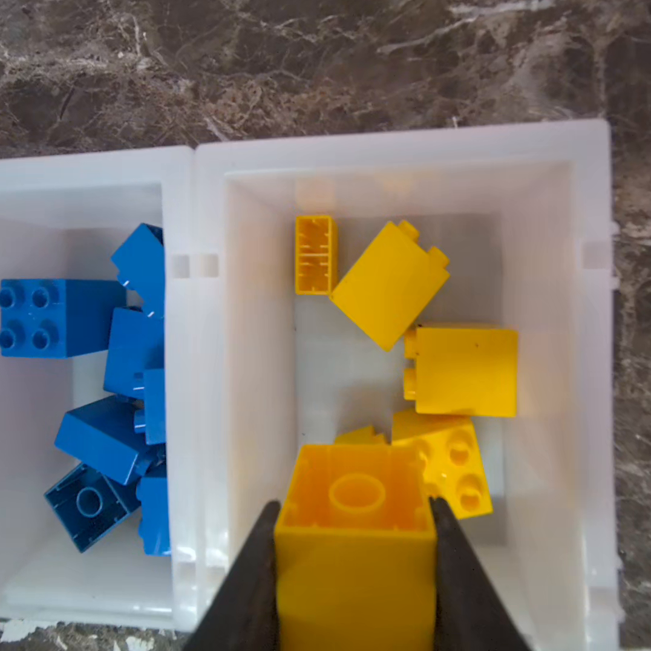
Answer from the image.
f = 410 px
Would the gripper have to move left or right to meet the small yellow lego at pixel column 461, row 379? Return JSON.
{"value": "right"}
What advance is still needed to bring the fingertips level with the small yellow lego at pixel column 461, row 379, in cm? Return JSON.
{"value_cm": 6.5}
